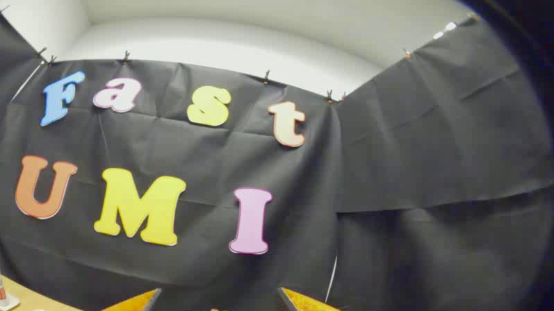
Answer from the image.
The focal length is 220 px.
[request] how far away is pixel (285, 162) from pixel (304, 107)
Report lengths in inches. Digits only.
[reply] 14.9
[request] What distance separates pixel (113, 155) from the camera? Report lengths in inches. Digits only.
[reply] 28.8
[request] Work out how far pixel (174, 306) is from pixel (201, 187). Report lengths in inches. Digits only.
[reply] 22.7
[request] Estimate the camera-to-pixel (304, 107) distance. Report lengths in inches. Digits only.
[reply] 45.6
